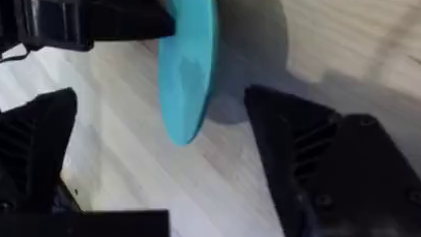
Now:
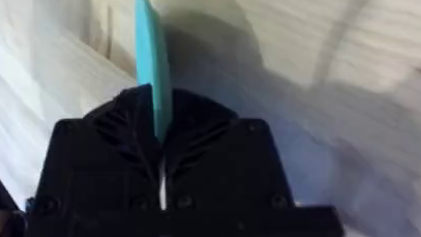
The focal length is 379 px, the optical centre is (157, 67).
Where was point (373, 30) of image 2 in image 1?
[376, 19]
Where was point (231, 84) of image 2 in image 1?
[243, 63]
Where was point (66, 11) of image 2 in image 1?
out of view
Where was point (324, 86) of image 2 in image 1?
[328, 69]
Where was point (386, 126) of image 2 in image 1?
[381, 109]
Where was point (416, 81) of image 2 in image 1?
[410, 68]
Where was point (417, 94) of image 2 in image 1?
[410, 80]
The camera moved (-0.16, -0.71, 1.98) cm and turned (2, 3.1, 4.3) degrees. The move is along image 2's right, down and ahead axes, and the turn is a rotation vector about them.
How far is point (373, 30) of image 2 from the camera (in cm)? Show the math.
Match in image 1: (376, 19)
Lens distortion: small
Without the rotation = (376, 19) rotated by (-2, -3.1, -4.3) degrees = (345, 19)
Parallax in x = 345 − 373 = -28 px
Pixels from centre = 345 − 157 = 188 px
Depth = (focal length × move right − pixels from centre × move ahead) ÷ parallax = (379 × (-0.16) − 188 × 1.98) ÷ (-28) = (-60.64 − 372.24) ÷ (-28) = -432.88 ÷ (-28) = 15.5 cm
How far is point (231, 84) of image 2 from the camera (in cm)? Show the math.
Match in image 1: (243, 63)
Lens distortion: small
Without the rotation = (243, 63) rotated by (-2, -3.1, -4.3) degrees = (222, 71)
Parallax in y = 71 − 84 = -13 px
Pixels from centre = 71 − 67 = 4 px
Depth = (focal length × move down − pixels from centre × move ahead) ÷ parallax = (379 × (-0.71) − 4 × 1.98) ÷ (-13) = (-269.09 − 7.92) ÷ (-13) = -277.01 ÷ (-13) = 21.3 cm
